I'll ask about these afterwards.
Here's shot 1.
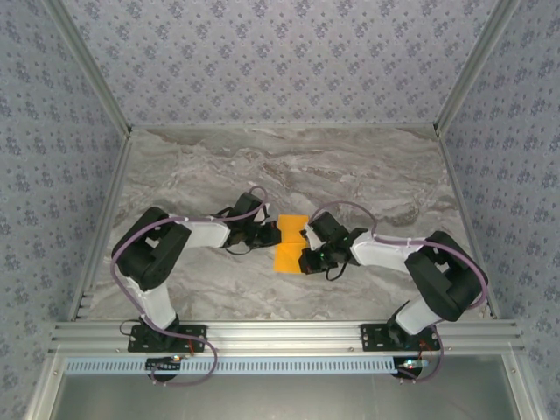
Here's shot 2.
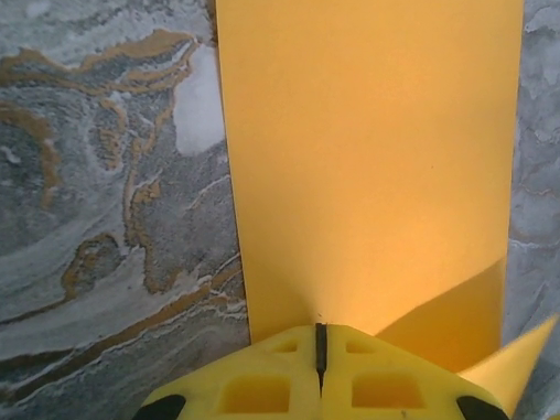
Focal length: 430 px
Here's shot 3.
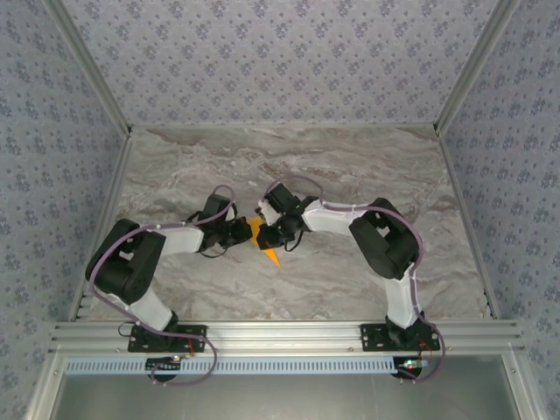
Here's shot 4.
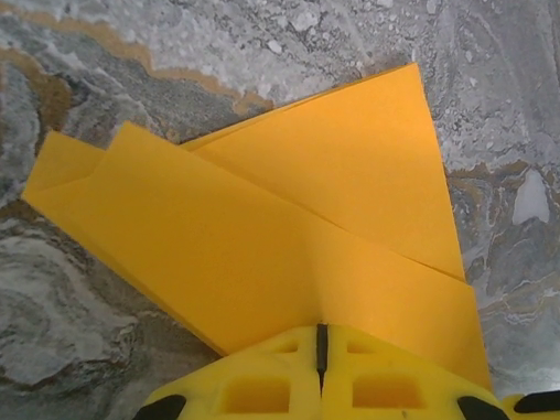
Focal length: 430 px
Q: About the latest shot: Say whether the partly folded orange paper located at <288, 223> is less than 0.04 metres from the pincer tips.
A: Yep
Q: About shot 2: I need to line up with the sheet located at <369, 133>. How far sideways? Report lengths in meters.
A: It's 0.01 metres right.
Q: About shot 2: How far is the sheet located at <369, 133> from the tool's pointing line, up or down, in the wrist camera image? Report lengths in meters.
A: That's 0.04 metres up, gripper frame.
